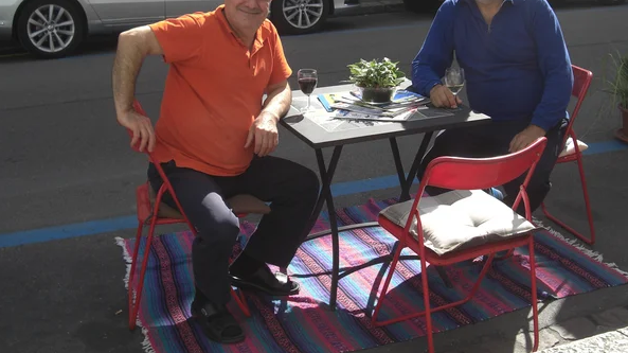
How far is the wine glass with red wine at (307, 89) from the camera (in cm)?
449.6
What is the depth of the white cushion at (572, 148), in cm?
494.5
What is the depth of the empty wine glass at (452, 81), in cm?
447.3
